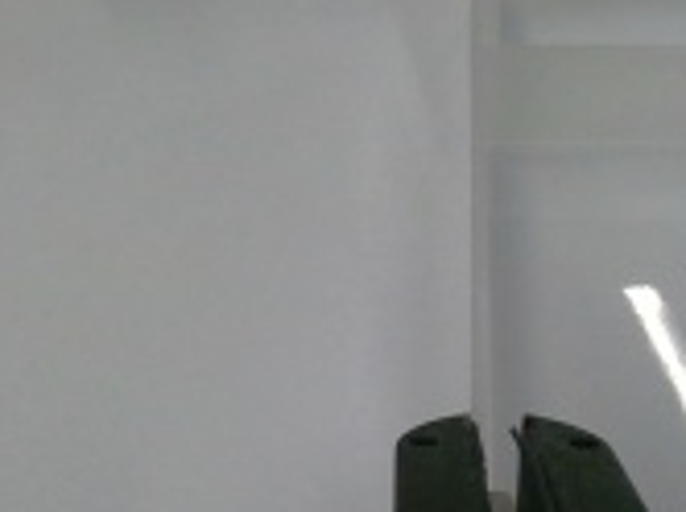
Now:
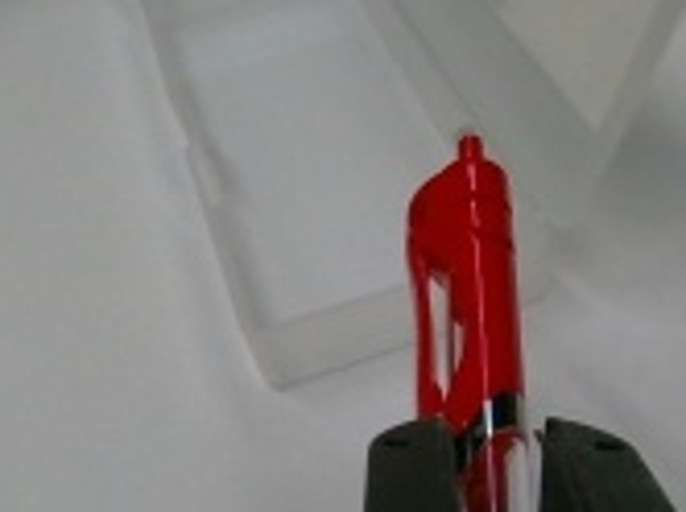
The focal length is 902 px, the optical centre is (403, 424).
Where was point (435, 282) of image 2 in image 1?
moved
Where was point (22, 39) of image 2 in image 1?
[240, 79]
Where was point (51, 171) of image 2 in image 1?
[205, 466]
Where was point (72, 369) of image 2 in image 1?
out of view
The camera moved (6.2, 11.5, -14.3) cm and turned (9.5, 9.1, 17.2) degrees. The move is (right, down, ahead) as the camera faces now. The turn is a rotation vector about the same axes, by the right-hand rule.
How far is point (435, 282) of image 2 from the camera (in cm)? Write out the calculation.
Same point in image 1: it moved, so can't triangulate
Estimated depth ≈ 12.6 cm
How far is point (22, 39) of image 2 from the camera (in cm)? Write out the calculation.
Same point in image 1: (240, 79)
Lens distortion: small
Corrected for the turn = (240, 79) rotated by (-9.5, -9.1, -17.2) degrees = (24, 311)
Disparity in y = 311 - 39 = 272 px
Pixels from centre = 311 - 424 = -113 px
Depth = (focal length · move down - pixels from centre · move ahead) / disparity = (902 · 11.5 - (-113) · (-14.3)) / 272 = (10373 - 1615.9) / 272 = 8757.1 / 272 = 32.2 cm
